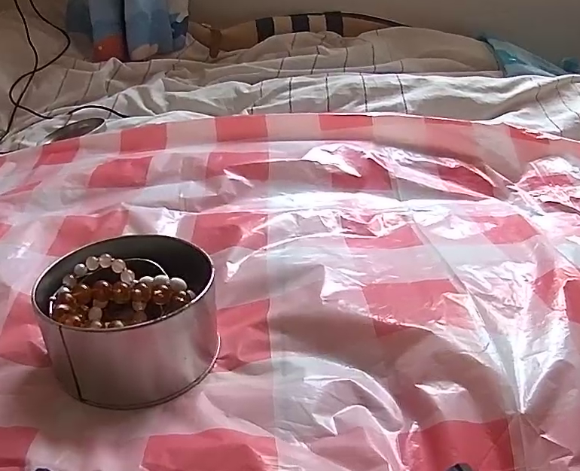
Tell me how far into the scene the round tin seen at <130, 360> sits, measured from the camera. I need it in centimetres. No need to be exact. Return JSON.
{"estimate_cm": 20}

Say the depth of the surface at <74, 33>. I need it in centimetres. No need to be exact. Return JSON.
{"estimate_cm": 82}

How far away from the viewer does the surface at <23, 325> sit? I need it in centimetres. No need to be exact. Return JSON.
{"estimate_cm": 25}

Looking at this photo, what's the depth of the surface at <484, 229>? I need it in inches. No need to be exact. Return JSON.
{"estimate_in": 14}

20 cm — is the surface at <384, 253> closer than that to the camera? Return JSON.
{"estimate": false}

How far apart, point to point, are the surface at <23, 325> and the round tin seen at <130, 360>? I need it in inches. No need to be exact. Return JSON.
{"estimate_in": 4}

